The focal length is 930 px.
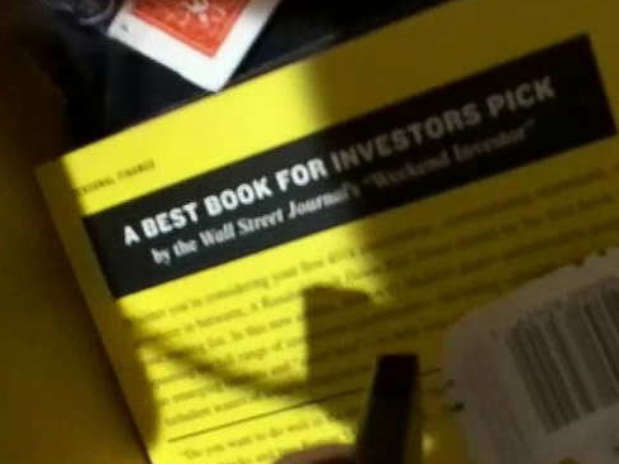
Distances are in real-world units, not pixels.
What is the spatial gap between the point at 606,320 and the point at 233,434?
0.09 metres

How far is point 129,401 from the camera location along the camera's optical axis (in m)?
0.23

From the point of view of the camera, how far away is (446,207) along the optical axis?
188 mm

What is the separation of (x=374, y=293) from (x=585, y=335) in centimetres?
4.6

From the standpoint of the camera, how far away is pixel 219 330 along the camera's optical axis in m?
0.21

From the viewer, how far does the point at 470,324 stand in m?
0.19

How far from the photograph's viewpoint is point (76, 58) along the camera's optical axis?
248 mm

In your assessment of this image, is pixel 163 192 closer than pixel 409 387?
No

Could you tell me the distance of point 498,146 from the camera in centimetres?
18.2

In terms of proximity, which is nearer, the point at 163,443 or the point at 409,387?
the point at 409,387

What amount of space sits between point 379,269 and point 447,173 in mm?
26

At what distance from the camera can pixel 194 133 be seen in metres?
0.21

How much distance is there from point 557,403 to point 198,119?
3.81 inches

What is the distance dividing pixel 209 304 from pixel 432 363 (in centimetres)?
5.3

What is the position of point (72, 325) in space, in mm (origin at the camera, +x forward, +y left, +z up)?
(224, 52, -22)

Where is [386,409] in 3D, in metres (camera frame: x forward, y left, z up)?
(0.135, -0.011, -0.026)

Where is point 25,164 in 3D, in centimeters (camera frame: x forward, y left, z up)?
(23.2, 6.3, 1.5)

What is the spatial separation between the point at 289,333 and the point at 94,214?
0.170 feet

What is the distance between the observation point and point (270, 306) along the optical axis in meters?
0.21

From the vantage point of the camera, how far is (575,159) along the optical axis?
0.576 feet

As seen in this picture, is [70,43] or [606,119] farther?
[70,43]
